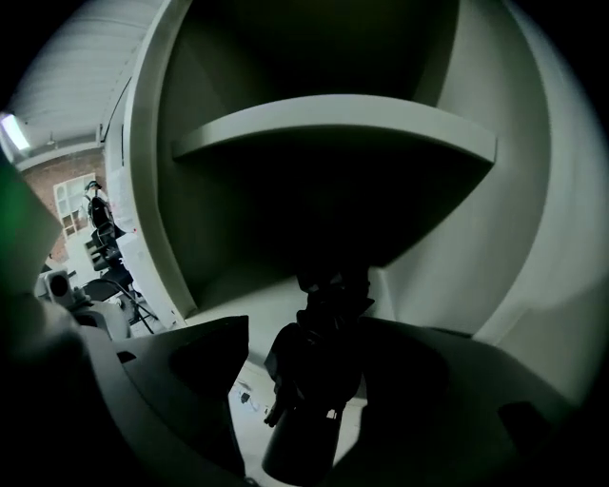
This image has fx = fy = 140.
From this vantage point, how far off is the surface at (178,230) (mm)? roughly 137 mm
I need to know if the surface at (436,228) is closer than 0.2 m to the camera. yes
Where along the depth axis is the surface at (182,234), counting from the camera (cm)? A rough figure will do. roughly 14 cm
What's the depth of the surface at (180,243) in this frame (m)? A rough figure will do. roughly 0.14 m
